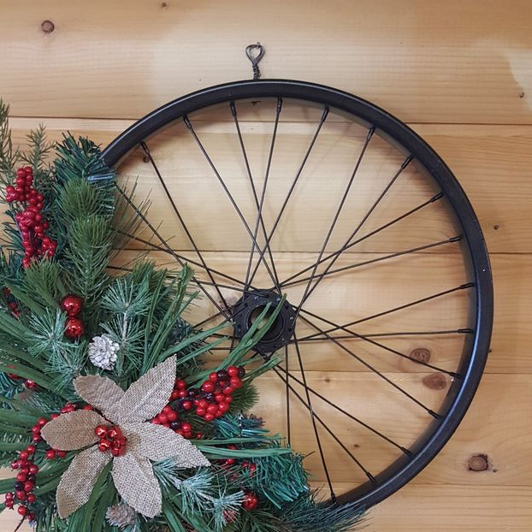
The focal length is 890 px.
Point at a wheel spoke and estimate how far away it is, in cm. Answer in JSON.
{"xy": [254, 190], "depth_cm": 90.9}
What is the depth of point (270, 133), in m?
0.912
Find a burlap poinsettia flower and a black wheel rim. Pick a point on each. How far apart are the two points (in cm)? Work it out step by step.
Burlap poinsettia flower: at (133, 431), depth ≈ 79.6 cm
Black wheel rim: at (448, 192), depth ≈ 86.3 cm
Difference across the image ≈ 37.3 cm
Depth difference = 86.3 - 79.6 = 6.7 cm
Straight-line distance = √(difference across the image² + depth difference²) = √(37.3² + 6.7²) = 37.9 cm
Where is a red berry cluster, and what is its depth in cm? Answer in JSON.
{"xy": [30, 217], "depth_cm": 81.9}
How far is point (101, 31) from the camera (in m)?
0.913
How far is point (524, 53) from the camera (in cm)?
91.5
